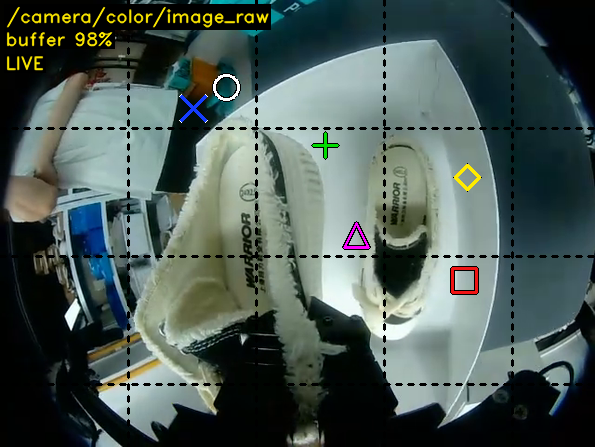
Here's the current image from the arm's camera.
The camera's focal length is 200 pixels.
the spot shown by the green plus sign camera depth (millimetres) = 274
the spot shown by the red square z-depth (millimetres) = 200
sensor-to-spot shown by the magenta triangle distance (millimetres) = 275
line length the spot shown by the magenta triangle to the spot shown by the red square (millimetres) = 177
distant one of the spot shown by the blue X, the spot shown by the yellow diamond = spot shown by the blue X
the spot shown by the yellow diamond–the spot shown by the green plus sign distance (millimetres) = 209
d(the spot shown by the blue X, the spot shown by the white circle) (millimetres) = 1114
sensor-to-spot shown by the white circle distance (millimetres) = 1213
